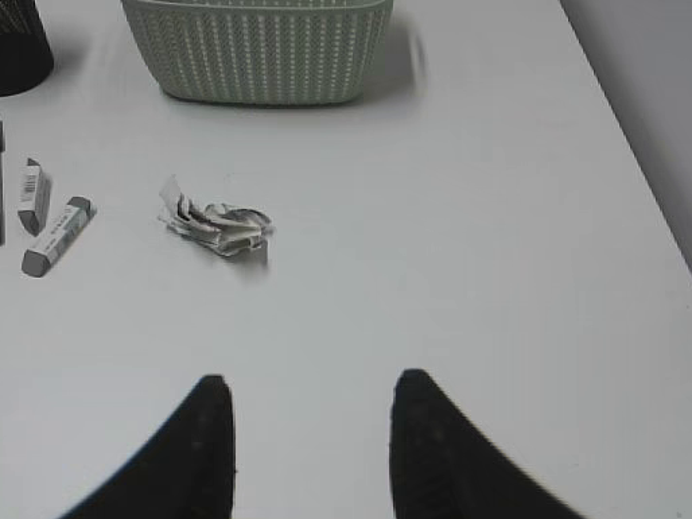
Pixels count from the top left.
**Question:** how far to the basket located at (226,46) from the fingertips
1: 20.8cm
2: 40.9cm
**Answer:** 2: 40.9cm

